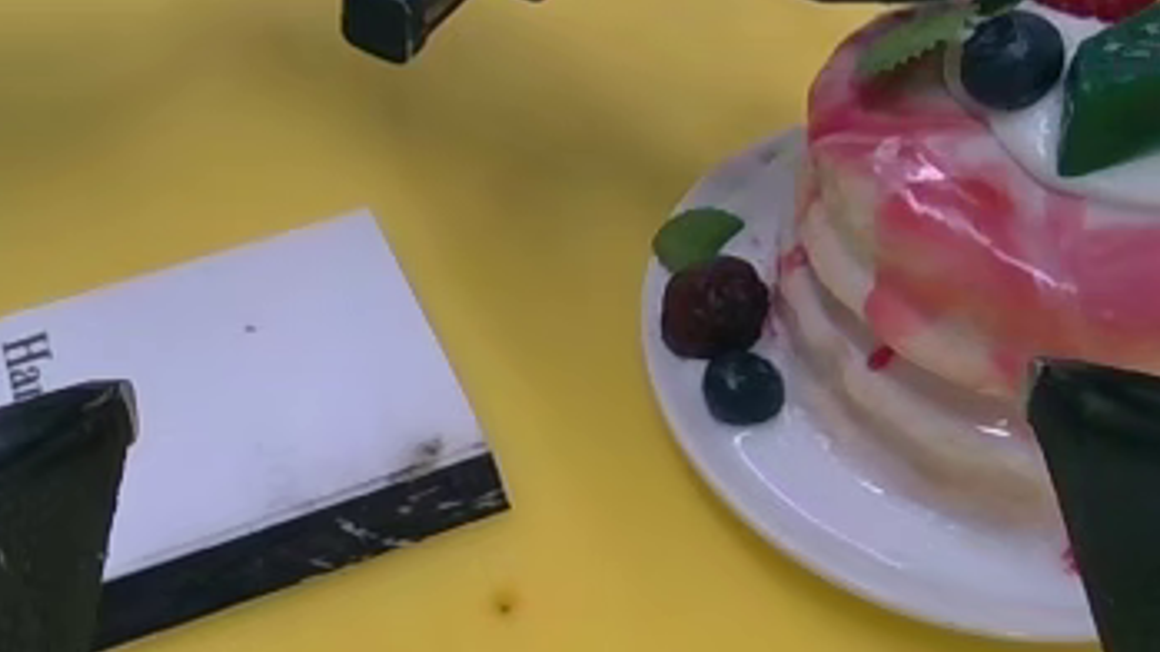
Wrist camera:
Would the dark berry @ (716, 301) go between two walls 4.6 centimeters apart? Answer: Yes
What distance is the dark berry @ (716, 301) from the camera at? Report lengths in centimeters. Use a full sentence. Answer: The dark berry @ (716, 301) has a depth from the camera of 23.6 centimeters.
